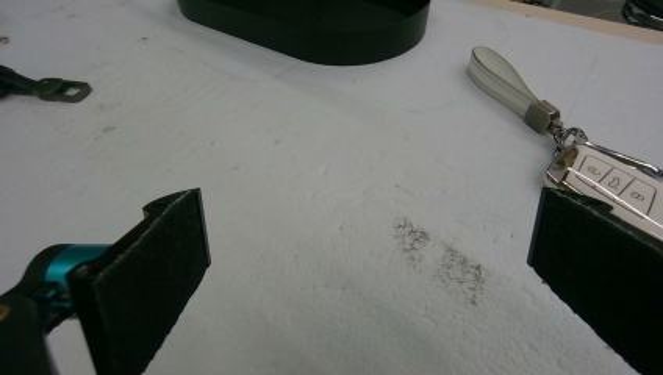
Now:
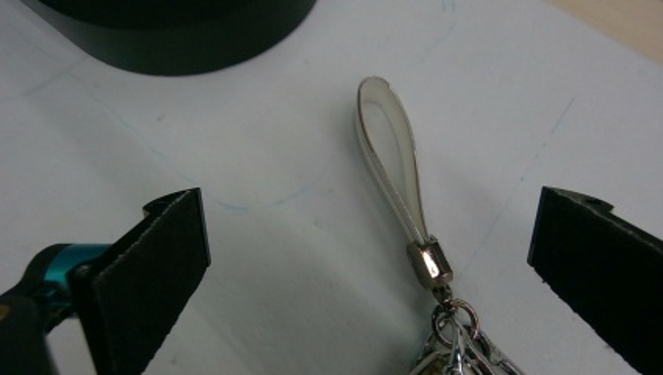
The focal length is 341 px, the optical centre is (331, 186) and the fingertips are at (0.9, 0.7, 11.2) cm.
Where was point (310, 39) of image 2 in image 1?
[429, 45]
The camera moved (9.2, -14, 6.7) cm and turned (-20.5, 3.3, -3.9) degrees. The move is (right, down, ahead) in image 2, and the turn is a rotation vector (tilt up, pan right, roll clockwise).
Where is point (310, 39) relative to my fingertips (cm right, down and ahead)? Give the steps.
In image 1: (429, 45)
Lens distortion: small
With the camera's turn undone = (429, 45) rotated by (20.5, -3.3, 3.9) degrees = (446, -118)
Disparity in y = -118 - 39 = -157 px
Pixels from centre = -118 - 186 = -304 px
Depth = (focal length * move down - pixels from centre * move ahead) / disparity = (341 * (-14) - (-304) * 6.7) / (-157) = (-4774 - (-2036.8)) / (-157) = -2737.2 / (-157) = 17.4 cm
Right of the camera = (x - centre x) * depth / focal length = (310 - 331) * 17.4 / 341 = -1.1 cm
Down from the camera = (y - centre y) * depth / focal length = (39 - 186) * 17.4 / 341 = -7.5 cm
Offset = (right, down, depth) - fingertips = (-1.1, -7.5, 17.4) - (0.9, 0.7, 11.2) = (-2.0, -8.2, 6.2) cm
Between the fingers? no
